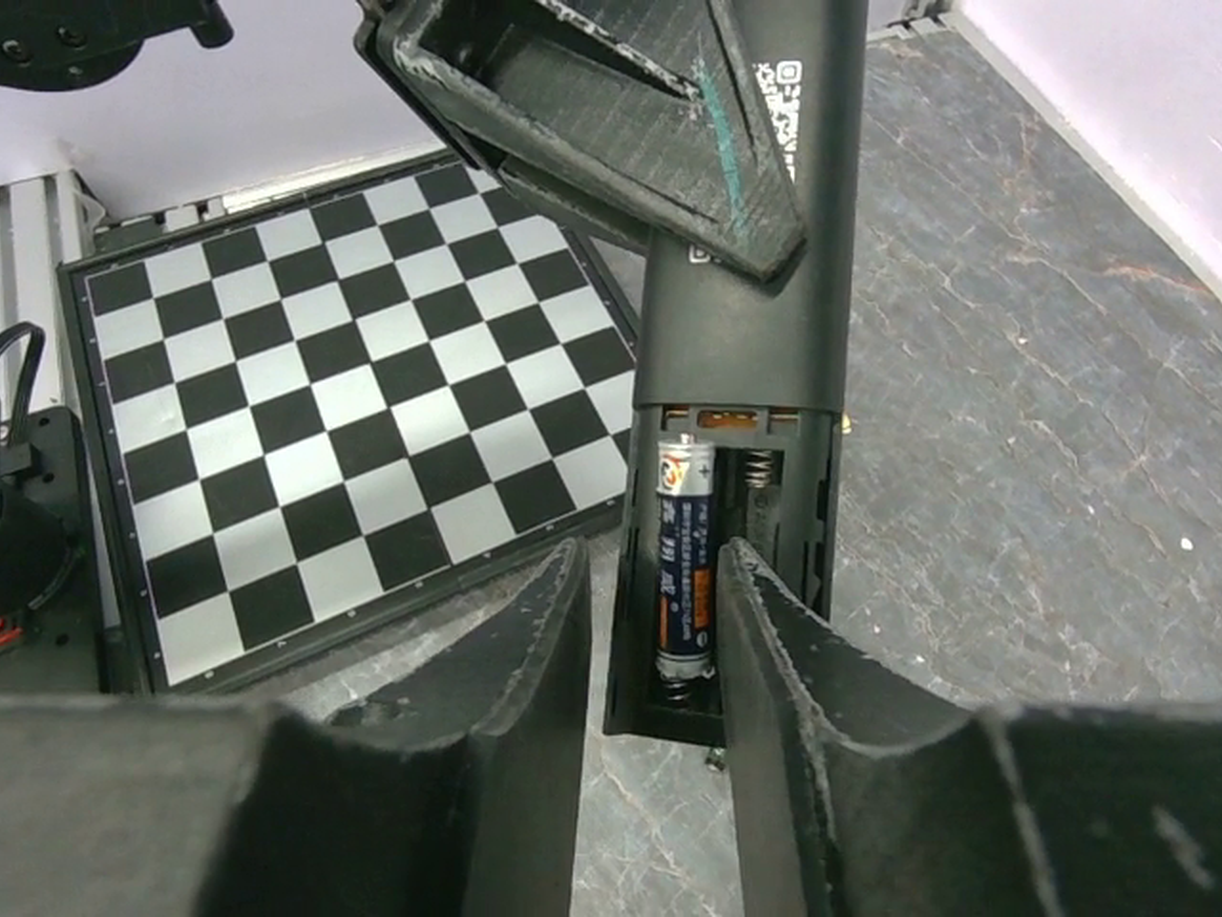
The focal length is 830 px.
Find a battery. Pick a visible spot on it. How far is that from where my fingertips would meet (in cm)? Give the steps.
Where the fingertips would meet: at (655, 554), depth ≈ 15.0 cm
Battery: at (682, 453), depth ≈ 14.5 cm
Ahead = object depth - fingertip depth = 14.5 - 15.0 = -0.5 cm
Right of the fingertips ≈ 0.5 cm
Down from the fingertips ≈ -1.8 cm
Distance = √(ahead² + right² + down²) = √((-0.5)² + 0.5² + (-1.8)²) = 1.9 cm
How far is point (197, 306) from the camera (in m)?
0.504
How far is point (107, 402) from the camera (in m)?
0.469
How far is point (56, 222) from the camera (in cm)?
56.0
